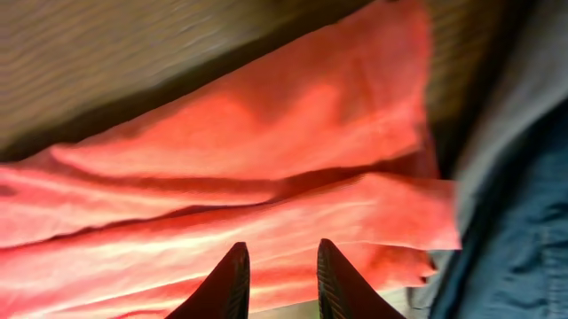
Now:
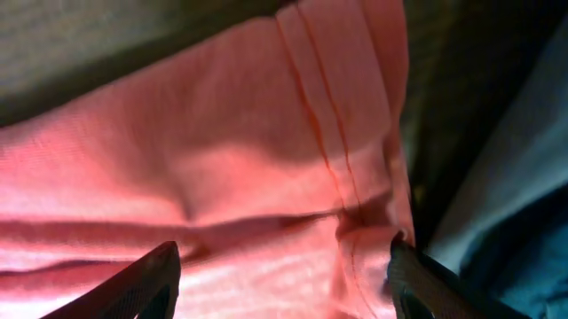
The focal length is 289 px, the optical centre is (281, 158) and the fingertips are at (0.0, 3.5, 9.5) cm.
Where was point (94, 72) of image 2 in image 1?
[211, 67]
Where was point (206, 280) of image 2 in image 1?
[282, 219]
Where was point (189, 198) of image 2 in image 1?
[275, 153]
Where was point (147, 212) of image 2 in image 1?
[241, 168]
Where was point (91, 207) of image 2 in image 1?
[205, 166]
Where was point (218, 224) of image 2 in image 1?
[291, 177]
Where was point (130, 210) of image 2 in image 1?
[229, 167]
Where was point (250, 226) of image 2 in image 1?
[315, 178]
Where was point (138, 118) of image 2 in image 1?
[248, 95]
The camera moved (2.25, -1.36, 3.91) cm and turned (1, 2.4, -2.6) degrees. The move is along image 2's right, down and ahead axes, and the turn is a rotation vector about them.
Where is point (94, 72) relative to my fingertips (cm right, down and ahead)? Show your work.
In image 1: (211, 67)
Lens distortion: small
Without the rotation = (211, 67) rotated by (-1, -2.4, 2.6) degrees = (203, 68)
Disparity in x = 203 − 94 = 109 px
Pixels from centre = 203 − 281 = -78 px
Depth = (focal length × move right − pixels from centre × move ahead) / disparity = (289 × 2.25 − (-78) × 3.91) / 109 = (650.25 − (-304.98)) / 109 = 955.23 / 109 = 8.8 cm
Right of the camera = (x − centre x) × depth / focal length = (94 − 281) × 8.8 / 289 = -5.7 cm
Down from the camera = (y − centre y) × depth / focal length = (72 − 158) × 8.8 / 289 = -2.6 cm
From the fingertips = (right, down, depth) − fingertips = (-5.7, -2.6, 8.8) − (0.0, 3.5, 9.5) = (-5.7, -6.1, -0.7) cm
If I closed now, would that point be between the fingertips? no
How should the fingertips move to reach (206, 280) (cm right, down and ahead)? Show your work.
In image 1: (282, 219)
Lens distortion: small
Without the rotation = (282, 219) rotated by (-1, -2.4, 2.6) degrees = (267, 224)
Disparity in x = 267 − 206 = 61 px
Pixels from centre = 267 − 281 = -14 px
Depth = (focal length × move right − pixels from centre × move ahead) / disparity = (289 × 2.25 − (-14) × 3.91) / 61 = (650.25 − (-54.74)) / 61 = 704.99 / 61 = 11.6 cm
Right of the camera = (x − centre x) × depth / focal length = (206 − 281) × 11.6 / 289 = -3.0 cm
Down from the camera = (y − centre y) × depth / focal length = (280 − 158) × 11.6 / 289 = 4.9 cm
From the fingertips = (right, down, depth) − fingertips = (-3.0, 4.9, 11.6) − (0.0, 3.5, 9.5) = (-3.0, 1.4, 2.1) cm
If I closed now, would that point be between the fingertips? no
